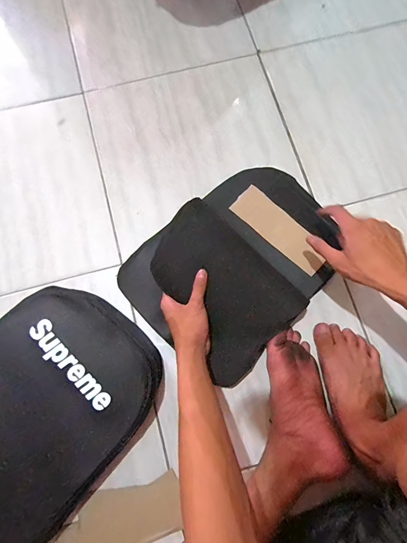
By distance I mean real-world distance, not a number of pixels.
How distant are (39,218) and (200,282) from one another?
36.0 cm

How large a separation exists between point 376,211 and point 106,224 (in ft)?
1.731

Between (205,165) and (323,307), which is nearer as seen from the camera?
(323,307)

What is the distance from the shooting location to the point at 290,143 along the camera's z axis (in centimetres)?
64.4

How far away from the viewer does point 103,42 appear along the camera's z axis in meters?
0.700

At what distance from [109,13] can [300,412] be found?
914 millimetres

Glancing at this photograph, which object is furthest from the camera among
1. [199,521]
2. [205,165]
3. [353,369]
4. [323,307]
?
[205,165]

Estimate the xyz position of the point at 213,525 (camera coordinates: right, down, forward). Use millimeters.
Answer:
(9, 239, 294)

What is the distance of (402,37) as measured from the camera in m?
0.706

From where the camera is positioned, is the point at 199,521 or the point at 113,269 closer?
the point at 199,521

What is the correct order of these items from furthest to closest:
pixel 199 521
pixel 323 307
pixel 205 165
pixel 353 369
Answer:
pixel 205 165 > pixel 323 307 > pixel 353 369 > pixel 199 521

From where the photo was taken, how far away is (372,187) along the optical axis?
24.92 inches

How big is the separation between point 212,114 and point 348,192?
0.323m

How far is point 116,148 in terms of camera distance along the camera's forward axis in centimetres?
63.2

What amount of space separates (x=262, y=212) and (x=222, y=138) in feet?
0.643

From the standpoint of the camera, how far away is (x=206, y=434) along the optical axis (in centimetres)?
36.9

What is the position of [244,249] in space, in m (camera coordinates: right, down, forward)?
(0.074, -0.039, 0.558)

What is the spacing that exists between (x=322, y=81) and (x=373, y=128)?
0.150m

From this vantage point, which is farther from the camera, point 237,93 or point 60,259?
point 237,93

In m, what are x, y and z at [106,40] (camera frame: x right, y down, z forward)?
(-0.219, -0.518, 0.700)

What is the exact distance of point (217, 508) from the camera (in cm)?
30.6

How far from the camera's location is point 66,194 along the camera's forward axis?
0.625 m

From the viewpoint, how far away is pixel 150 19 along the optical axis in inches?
27.58
